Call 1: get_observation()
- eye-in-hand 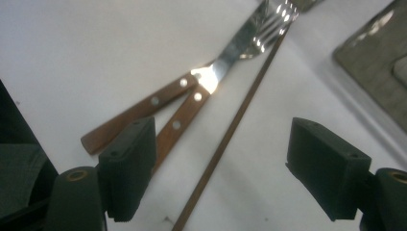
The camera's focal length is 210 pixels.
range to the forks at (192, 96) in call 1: 6.4 inches
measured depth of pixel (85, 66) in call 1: 6.9 inches
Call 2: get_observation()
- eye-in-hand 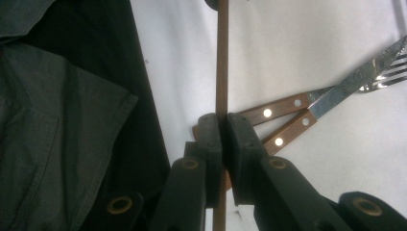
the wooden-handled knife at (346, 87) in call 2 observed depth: 6.9 inches
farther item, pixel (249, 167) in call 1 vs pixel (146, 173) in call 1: pixel (249, 167) in call 1
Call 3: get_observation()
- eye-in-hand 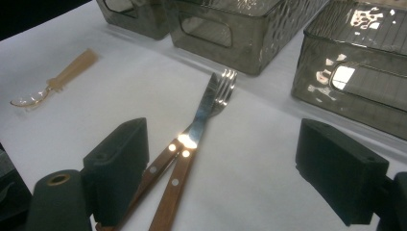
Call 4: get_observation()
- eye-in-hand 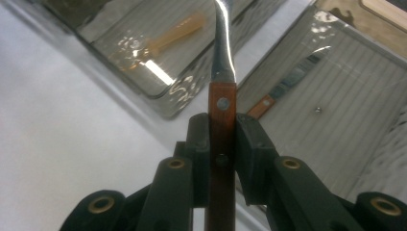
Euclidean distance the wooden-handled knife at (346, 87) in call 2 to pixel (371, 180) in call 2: 3.4 inches
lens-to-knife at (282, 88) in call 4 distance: 9.8 inches
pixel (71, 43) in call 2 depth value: 8.7 inches
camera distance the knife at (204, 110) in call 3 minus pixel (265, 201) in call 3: 2.3 inches
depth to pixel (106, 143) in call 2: 8.6 inches
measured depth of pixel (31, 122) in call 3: 10.1 inches
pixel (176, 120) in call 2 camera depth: 6.8 inches
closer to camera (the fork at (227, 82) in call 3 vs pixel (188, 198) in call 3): pixel (188, 198) in call 3
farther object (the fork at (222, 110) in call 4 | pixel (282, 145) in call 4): pixel (282, 145) in call 4
